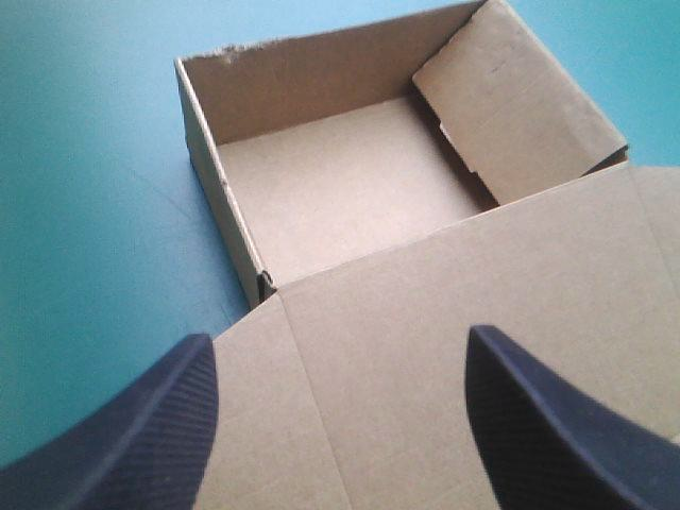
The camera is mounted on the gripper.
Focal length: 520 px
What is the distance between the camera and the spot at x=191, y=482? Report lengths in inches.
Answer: 4 in
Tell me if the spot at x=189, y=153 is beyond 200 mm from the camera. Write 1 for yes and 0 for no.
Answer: 1
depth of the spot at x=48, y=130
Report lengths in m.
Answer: 0.46 m
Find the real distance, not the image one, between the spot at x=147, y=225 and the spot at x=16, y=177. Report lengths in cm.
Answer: 12 cm
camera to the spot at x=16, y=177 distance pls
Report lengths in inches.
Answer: 17 in
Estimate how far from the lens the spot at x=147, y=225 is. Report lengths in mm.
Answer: 414 mm
